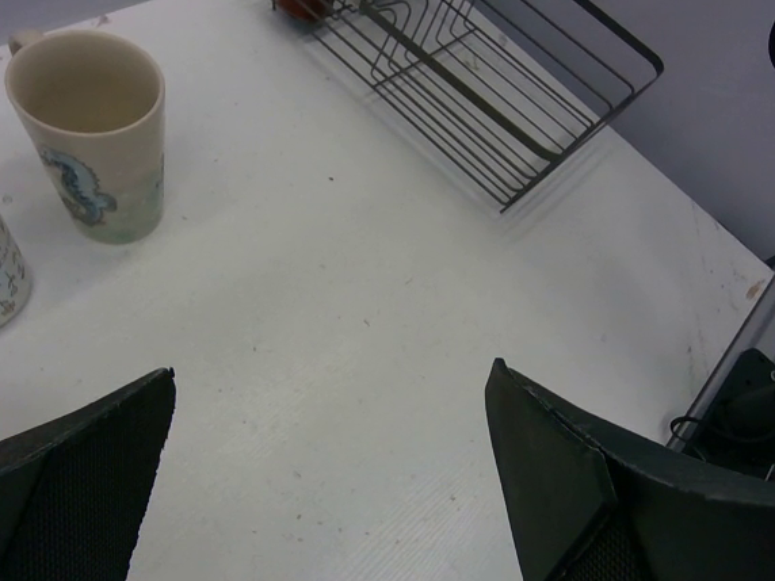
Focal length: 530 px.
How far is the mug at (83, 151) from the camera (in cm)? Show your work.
Actual span ~ 14.5 cm
Opposite edges: (83, 231), (85, 31)
Span in the image = sqrt((85 - 83)**2 + (231 - 31)**2) = 200 px
Distance = focal length * actual span / span in the image = 530 * 14.5 / 200 = 38.4 cm
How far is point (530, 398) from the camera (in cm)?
11.7
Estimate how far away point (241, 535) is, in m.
0.37
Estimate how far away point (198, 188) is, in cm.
48.2
